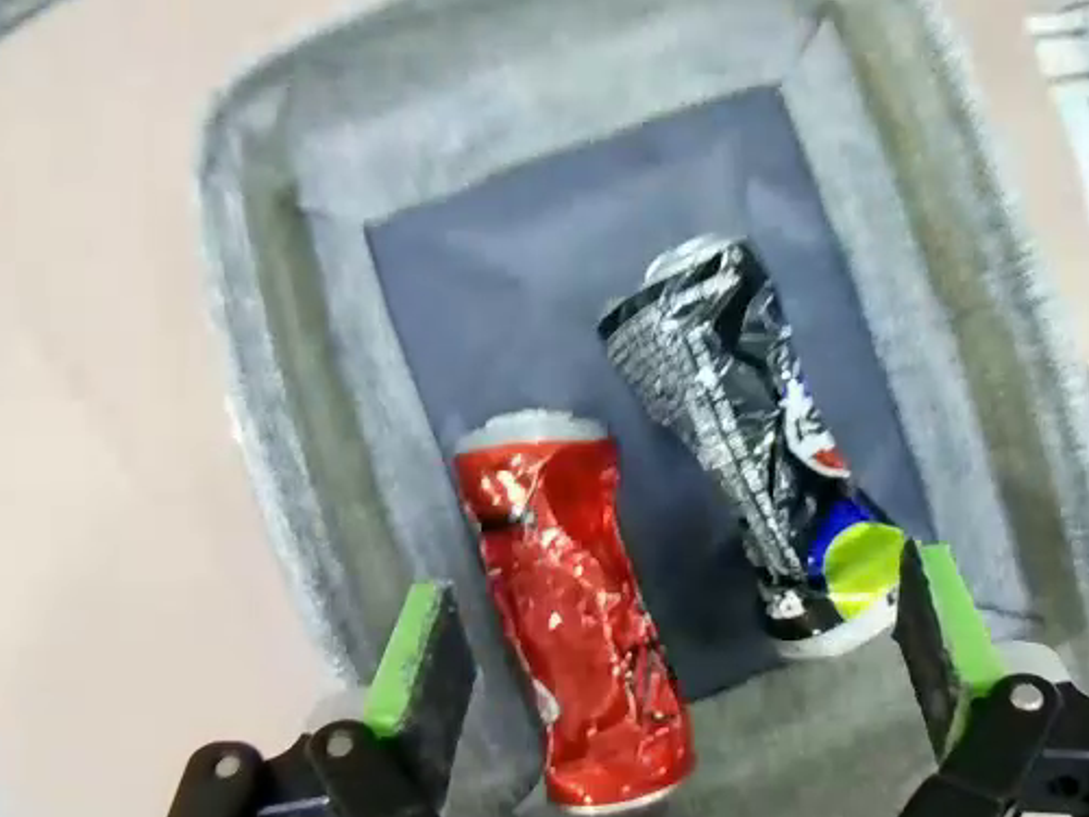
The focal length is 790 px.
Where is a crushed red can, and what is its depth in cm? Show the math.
Pixel: (539, 469)
Opposite edges: (506, 629), (638, 593)
Span in the image = √((638 - 506)² + (629 - 593)²) = 137 px
Real span ≈ 4.3 cm
Distance = focal length · real span / span in the image = 790 · 4.3 / 137 = 24.8 cm
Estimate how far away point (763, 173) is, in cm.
27.8
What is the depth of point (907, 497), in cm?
27.8
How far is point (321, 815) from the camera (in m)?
0.09
